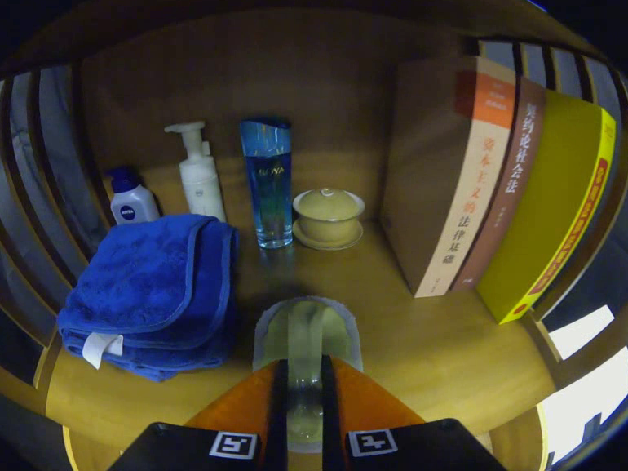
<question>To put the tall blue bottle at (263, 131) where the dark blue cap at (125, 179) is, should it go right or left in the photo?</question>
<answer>left</answer>
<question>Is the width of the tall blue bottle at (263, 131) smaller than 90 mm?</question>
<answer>yes</answer>
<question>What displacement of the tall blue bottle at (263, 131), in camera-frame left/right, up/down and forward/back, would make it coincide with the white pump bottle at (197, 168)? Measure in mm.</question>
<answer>83 left, then 21 down, then 47 forward</answer>
